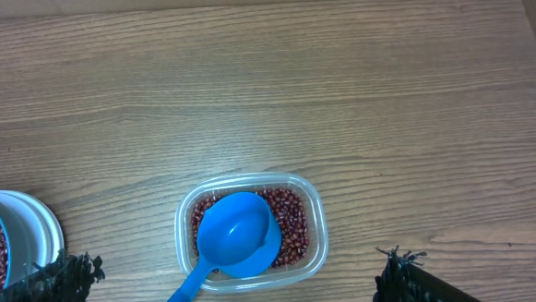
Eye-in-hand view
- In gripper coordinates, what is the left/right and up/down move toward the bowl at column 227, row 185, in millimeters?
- Shift 13 millimeters to the left and 84 millimeters down.
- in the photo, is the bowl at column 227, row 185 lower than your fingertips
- No.
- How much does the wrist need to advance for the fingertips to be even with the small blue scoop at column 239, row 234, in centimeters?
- The small blue scoop at column 239, row 234 is 15.7 centimeters ahead.
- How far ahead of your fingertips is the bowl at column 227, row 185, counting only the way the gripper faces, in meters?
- Approx. 0.215 meters.
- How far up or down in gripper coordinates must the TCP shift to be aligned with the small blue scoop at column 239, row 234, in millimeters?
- It's 105 millimeters down in the gripper's frame.
